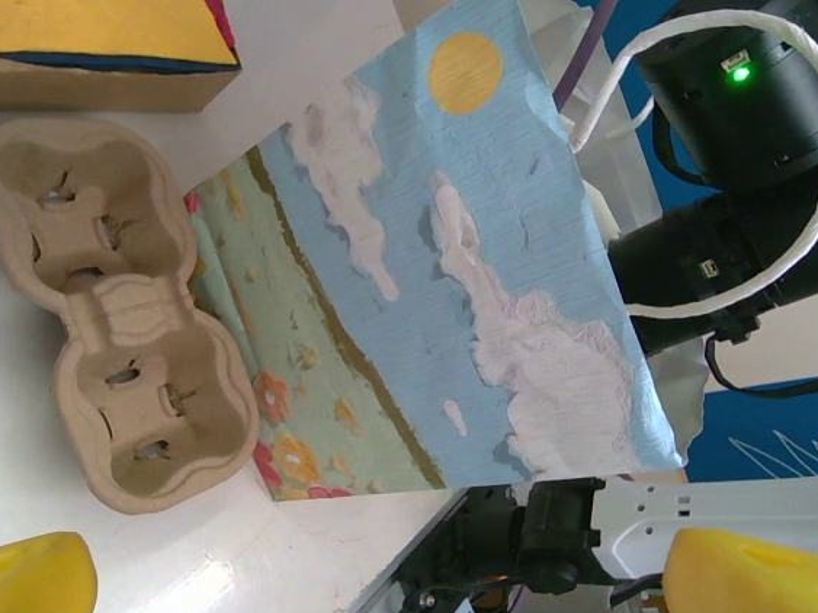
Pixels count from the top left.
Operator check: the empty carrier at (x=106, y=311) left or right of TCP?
Looks like left.
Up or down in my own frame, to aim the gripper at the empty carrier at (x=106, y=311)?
Move the gripper down.
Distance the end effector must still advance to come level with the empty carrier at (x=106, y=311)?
The empty carrier at (x=106, y=311): 20.2 centimetres.
